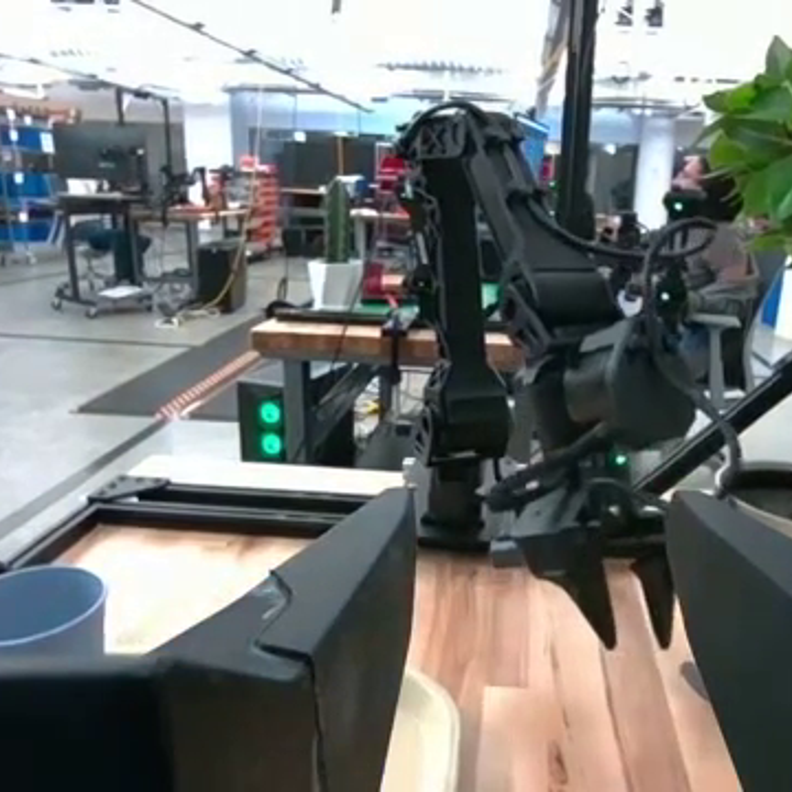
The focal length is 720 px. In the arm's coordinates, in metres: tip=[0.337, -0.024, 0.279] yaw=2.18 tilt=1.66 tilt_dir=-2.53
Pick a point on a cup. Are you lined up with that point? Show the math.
Cup: at (29, 614)
Going straight down, the gripper lands: below the image
Offset right in the image: about -0.284 m
Offset up in the image: about 0.276 m
Image right, in the arm's axes = (cos(yaw), sin(yaw)) = (cos(2.18), sin(2.18)) = (-0.572, 0.820)
Image up, in the arm's axes = (-sin(yaw), cos(yaw)) = (-0.820, -0.572)
Move = offset right * image right + offset up * image up = -0.284 * (-0.572, 0.820) + 0.276 * (-0.820, -0.572) = (-0.064, -0.391) m
Target = tip + move = (0.337, -0.024) + (-0.064, -0.391) = (0.273, -0.415) m
Length of the move = sqrt((-0.064)^2 + (-0.391)^2) = 0.396 m
Lined up (within 0.02 m)? 0.396 >= 0.02, so no
